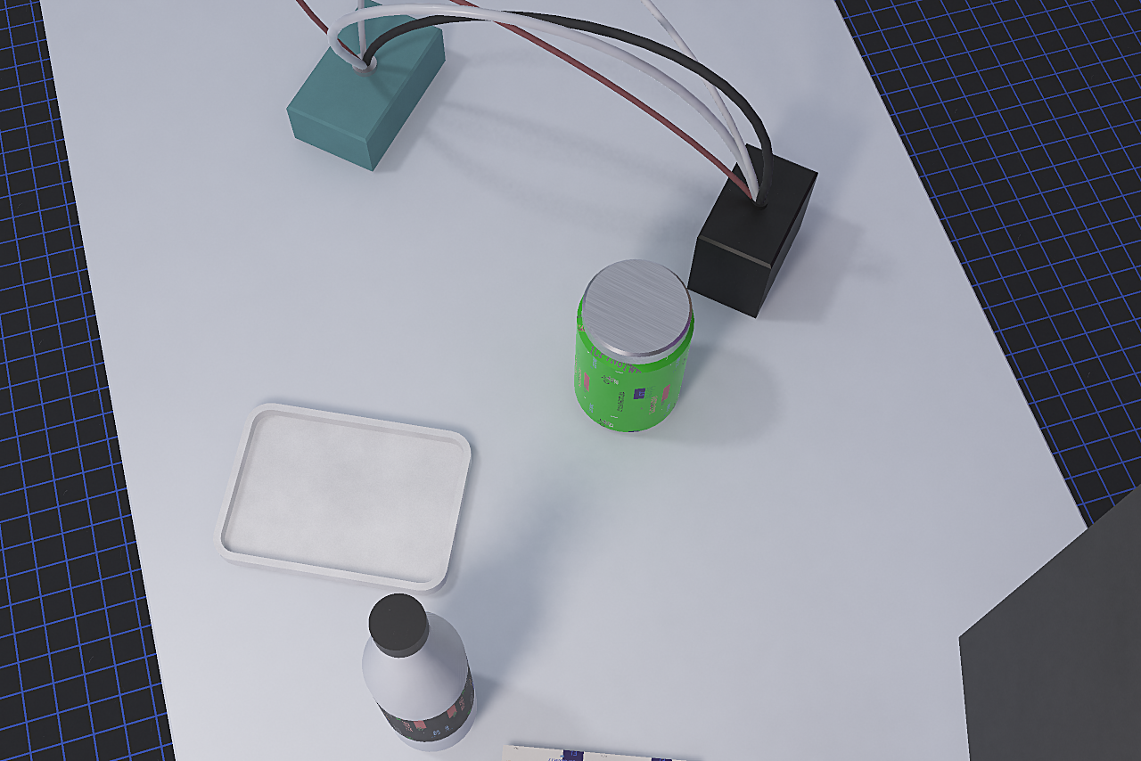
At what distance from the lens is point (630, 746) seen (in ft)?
2.93

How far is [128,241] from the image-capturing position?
1.04m

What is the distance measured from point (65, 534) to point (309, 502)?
99.2 cm

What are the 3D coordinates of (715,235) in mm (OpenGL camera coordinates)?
(104, 104, -961)

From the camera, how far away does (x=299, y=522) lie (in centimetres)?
95.0

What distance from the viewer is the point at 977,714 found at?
0.80m

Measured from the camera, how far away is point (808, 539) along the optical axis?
3.131ft

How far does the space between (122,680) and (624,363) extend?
1.12 metres

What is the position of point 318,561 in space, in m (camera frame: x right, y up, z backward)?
(-0.176, -0.127, -0.939)

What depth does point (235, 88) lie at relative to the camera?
1.11 meters

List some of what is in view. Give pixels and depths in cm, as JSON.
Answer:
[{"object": "bottle", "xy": [419, 674], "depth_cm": 73.7}, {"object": "tray", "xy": [344, 499], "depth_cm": 95.8}]

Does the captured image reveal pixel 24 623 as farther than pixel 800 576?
Yes

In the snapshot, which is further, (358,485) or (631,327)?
(358,485)

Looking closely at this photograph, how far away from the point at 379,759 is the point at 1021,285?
141.3 cm

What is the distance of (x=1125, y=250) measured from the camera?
2.02m

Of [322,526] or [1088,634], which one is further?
[322,526]

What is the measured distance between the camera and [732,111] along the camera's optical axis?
110.4 cm

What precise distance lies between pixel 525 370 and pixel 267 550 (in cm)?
22.8
